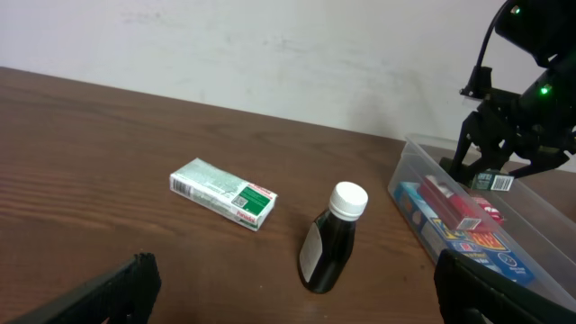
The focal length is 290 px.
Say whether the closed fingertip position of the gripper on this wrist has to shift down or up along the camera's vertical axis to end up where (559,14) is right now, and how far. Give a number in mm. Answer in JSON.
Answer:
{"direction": "up", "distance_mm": 172}

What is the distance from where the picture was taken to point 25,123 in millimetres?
402

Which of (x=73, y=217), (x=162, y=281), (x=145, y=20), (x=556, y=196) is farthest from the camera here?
(x=556, y=196)

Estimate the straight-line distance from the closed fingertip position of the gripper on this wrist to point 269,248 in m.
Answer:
0.236

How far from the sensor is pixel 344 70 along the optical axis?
0.577 m

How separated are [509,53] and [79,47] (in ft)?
2.702

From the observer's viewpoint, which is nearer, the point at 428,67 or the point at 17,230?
the point at 17,230

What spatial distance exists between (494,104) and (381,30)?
283 mm

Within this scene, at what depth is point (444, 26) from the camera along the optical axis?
1.795 feet

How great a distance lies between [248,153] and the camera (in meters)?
0.478

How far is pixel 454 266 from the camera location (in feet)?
0.276

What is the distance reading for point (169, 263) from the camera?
0.909ft

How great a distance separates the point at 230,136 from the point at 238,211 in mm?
215

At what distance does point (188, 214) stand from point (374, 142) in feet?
1.448

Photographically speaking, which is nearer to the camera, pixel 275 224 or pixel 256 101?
pixel 275 224

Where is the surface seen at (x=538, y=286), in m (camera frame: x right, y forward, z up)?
(0.216, 0.251, -0.108)

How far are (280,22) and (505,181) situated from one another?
16.69 inches

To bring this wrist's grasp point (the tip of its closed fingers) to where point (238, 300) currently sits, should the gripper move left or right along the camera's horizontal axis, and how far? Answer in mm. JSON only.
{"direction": "left", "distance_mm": 45}

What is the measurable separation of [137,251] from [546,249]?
1.505 feet

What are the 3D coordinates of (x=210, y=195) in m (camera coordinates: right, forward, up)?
(-0.091, 0.333, -0.038)

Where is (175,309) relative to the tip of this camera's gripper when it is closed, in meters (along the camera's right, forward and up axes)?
(-0.094, 0.148, -0.089)

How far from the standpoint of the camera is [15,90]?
467 mm

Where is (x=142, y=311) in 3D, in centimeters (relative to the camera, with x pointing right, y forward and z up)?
(-4.4, 8.6, -4.4)

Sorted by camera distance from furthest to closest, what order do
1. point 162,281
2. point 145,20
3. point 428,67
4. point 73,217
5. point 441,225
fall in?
1. point 428,67
2. point 145,20
3. point 441,225
4. point 73,217
5. point 162,281

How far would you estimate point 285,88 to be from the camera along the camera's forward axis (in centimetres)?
58.8

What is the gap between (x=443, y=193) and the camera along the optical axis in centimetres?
37.8

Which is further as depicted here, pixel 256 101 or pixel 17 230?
pixel 256 101
